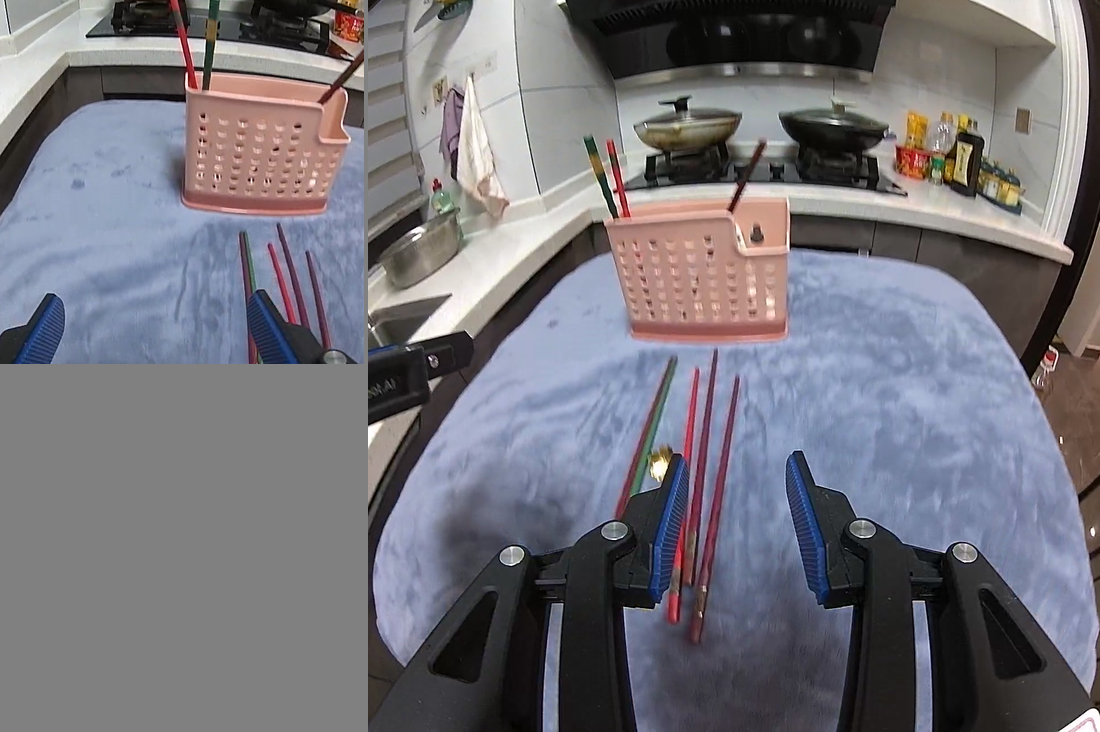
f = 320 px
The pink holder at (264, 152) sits 33 centimetres from the camera.
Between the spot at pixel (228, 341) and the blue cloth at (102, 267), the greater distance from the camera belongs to the blue cloth at (102, 267).
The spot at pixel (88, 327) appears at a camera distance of 26 centimetres.
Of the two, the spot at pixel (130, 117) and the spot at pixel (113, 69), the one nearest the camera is the spot at pixel (130, 117).
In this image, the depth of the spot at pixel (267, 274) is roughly 31 centimetres.
